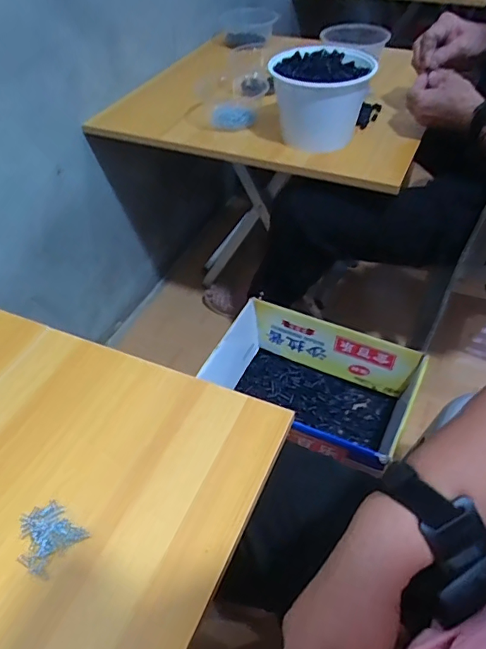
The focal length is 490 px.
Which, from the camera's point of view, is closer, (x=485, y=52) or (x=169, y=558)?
(x=169, y=558)

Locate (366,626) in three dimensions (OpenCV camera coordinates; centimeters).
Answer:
(7.3, 17.9, 28.2)

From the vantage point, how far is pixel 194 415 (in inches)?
18.26

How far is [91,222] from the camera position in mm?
1031

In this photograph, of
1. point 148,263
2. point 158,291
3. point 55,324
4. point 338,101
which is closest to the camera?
point 338,101

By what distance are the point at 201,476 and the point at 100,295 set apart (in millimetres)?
832

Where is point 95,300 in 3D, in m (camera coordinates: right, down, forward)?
(-0.352, -0.057, 1.166)

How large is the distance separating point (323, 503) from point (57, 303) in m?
0.812

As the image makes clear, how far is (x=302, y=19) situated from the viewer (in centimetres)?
178.4

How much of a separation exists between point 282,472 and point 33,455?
0.234 meters

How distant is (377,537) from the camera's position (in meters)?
0.297

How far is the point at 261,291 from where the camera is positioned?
1053mm

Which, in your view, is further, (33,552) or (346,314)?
(346,314)

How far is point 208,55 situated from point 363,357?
0.665 m

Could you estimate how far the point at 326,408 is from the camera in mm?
1044

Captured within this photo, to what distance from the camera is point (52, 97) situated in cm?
84.8

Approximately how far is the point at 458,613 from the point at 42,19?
932mm

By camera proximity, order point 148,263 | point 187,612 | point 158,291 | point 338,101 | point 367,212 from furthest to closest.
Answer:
point 158,291, point 148,263, point 367,212, point 338,101, point 187,612

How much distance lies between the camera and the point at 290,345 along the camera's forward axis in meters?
1.084

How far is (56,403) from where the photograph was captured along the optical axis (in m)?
0.472

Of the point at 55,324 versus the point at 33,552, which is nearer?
the point at 33,552

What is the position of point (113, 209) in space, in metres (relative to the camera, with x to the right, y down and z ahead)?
(-0.279, -0.246, 1.061)

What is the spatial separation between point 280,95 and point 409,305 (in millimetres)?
759
